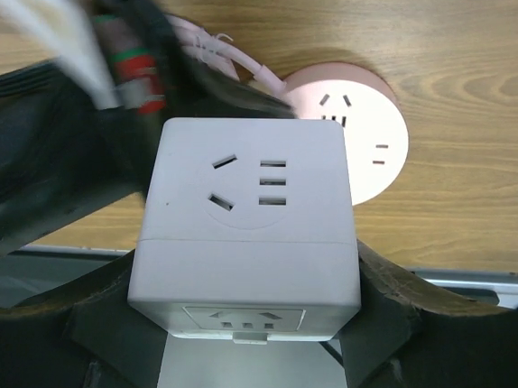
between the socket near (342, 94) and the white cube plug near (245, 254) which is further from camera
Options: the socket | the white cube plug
the socket

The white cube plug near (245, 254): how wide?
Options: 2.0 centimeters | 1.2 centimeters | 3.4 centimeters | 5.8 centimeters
5.8 centimeters

